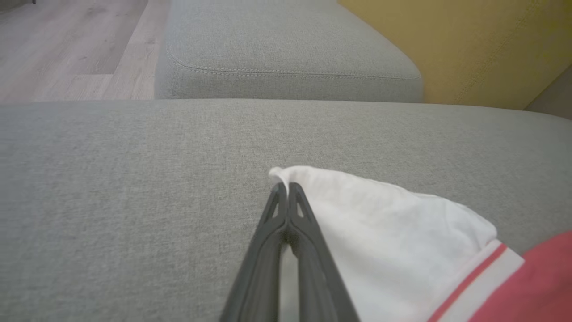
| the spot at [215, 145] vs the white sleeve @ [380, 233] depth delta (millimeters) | 48 |
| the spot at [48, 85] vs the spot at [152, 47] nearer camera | spot at [48, 85] |
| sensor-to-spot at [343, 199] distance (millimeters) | 128 |
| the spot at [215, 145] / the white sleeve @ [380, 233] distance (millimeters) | 129 |
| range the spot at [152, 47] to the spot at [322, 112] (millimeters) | 1196 |
